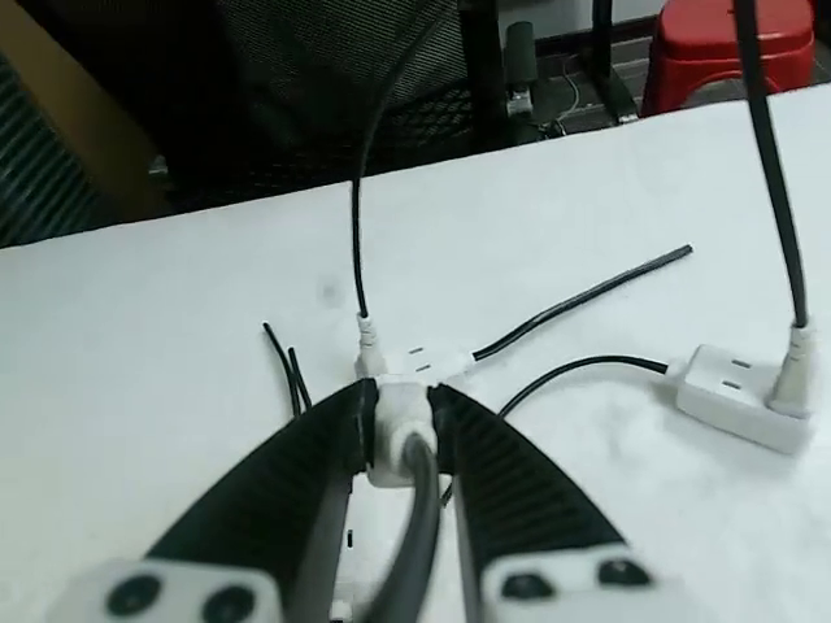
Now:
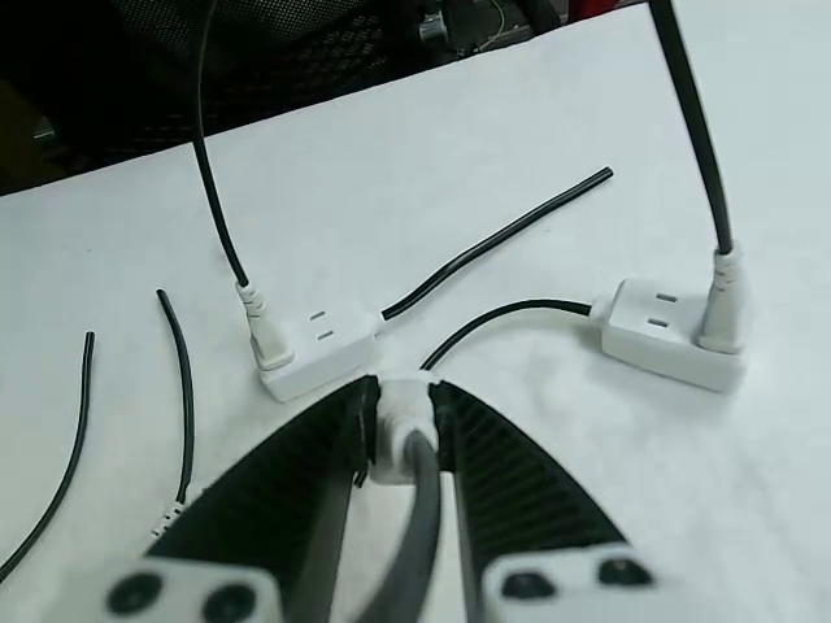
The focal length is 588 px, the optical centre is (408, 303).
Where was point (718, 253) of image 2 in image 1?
[795, 326]
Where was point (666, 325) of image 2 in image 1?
[739, 387]
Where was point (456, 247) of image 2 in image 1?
[542, 302]
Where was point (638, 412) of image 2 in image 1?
[708, 465]
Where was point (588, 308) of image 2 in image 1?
[665, 367]
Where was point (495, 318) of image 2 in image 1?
[576, 369]
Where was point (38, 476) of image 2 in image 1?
[158, 467]
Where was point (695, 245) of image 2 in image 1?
[772, 322]
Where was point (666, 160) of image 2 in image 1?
[744, 241]
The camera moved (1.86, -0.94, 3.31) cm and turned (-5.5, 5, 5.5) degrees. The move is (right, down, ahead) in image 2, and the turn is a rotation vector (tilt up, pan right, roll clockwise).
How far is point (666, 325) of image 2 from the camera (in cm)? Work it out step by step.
Match in image 1: (739, 387)
Lens distortion: small
Without the rotation = (739, 387) rotated by (5.5, -5, -5.5) degrees = (676, 300)
Disparity in y = 300 - 325 = -25 px
Pixels from centre = 300 - 303 = -3 px
Depth = (focal length * move down - pixels from centre * move ahead) / disparity = (588 * (-0.94) - (-3) * 3.31) / (-25) = (-552.72 - (-9.93)) / (-25) = -542.79 / (-25) = 21.7 cm
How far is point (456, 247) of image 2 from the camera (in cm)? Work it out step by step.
Match in image 1: (542, 302)
Lens distortion: small
Without the rotation = (542, 302) rotated by (5.5, -5, -5.5) degrees = (486, 236)
Disparity in x = 486 - 456 = 30 px
Pixels from centre = 486 - 408 = 78 px
Depth = (focal length * move right - pixels from centre * move ahead) / disparity = (588 * 1.86 - 78 * 3.31) / 30 = (1093.68 - 258.18) / 30 = 835.5 / 30 = 27.9 cm
